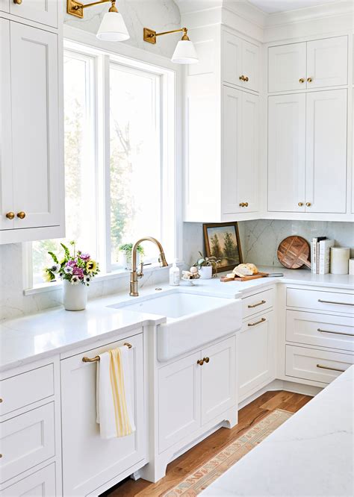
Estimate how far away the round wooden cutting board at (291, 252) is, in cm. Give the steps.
Opposite edges: (293, 235), (293, 269)
True span: about 27.0 cm
Span in the image = 269 - 235 = 34 px
Focal length: about 550 px
Depth = focal length * true span / span in the image = 550 * 27.0 / 34 = 436.8 cm
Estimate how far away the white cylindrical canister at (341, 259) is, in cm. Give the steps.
Opposite edges: (340, 247), (340, 274)
True span: about 20.4 cm
Span in the image = 274 - 247 = 27 px
Depth = focal length * true span / span in the image = 550 * 20.4 / 27 = 415.6 cm
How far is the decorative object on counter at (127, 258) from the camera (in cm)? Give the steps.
Opposite edges: (129, 243), (129, 269)
True span: about 16.5 cm
Span in the image = 269 - 243 = 26 px
Depth = focal length * true span / span in the image = 550 * 16.5 / 26 = 349.0 cm
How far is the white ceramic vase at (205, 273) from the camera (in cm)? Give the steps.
Opposite edges: (198, 272), (212, 272)
True span: about 9.6 cm
Span in the image = 212 - 198 = 14 px
Depth = focal length * true span / span in the image = 550 * 9.6 / 14 = 377.1 cm
